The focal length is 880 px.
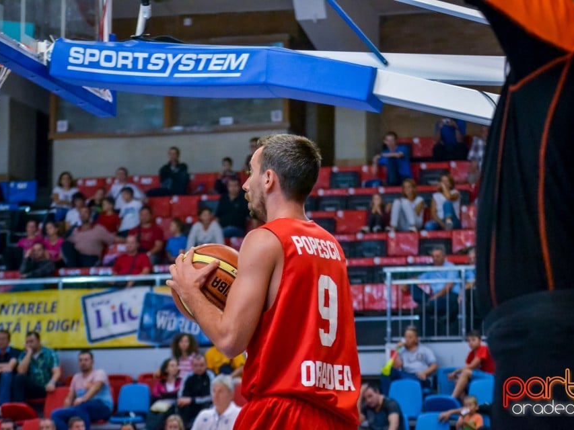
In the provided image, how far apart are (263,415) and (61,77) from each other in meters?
3.26

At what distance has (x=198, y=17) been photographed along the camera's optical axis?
62.3 feet

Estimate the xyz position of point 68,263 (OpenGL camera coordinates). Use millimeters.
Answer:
(-3717, -832, -14987)

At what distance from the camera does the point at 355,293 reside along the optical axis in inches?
514

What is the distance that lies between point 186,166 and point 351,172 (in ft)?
10.7

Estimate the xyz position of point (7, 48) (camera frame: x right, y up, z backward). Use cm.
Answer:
(-184, 110, -577)

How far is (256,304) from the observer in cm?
322

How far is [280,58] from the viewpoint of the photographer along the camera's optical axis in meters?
5.25

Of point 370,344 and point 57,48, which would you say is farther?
point 370,344

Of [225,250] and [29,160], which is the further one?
[29,160]

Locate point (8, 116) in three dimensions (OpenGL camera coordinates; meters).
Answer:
(-6.16, 2.18, -19.45)

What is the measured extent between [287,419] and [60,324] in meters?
10.7

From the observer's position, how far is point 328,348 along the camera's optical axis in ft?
11.1

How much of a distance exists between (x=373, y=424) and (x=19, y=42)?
6.11 meters

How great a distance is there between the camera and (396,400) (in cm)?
1056

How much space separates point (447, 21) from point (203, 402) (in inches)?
446

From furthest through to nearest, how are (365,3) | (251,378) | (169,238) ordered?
(365,3)
(169,238)
(251,378)

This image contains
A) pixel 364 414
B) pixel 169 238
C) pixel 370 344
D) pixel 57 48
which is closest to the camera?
pixel 57 48

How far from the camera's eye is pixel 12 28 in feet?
20.0

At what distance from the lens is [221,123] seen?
1865cm

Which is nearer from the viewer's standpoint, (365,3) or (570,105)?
(570,105)

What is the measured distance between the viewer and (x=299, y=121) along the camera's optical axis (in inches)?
753

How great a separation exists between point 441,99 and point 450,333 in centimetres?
796
